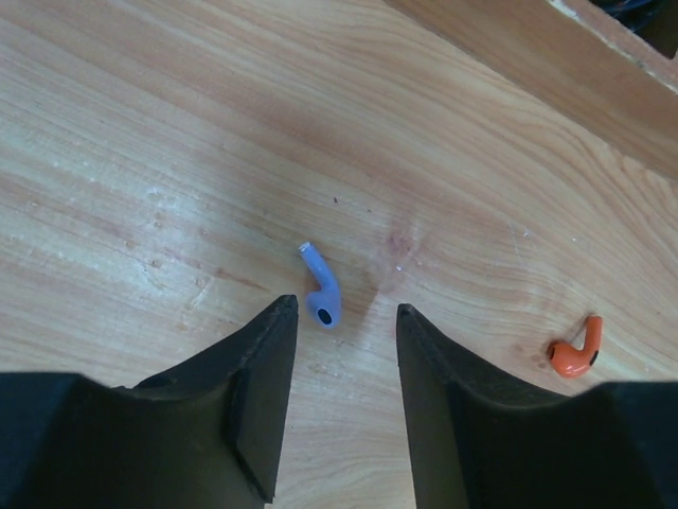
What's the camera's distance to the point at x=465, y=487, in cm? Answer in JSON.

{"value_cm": 6.4}

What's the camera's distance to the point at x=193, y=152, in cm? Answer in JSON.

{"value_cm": 14.5}

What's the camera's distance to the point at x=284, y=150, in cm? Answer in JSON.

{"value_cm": 15.2}

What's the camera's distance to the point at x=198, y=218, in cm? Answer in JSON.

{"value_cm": 15.0}

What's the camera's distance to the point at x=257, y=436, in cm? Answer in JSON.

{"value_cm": 8.8}

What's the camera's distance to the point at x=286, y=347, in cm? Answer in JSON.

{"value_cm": 12.3}

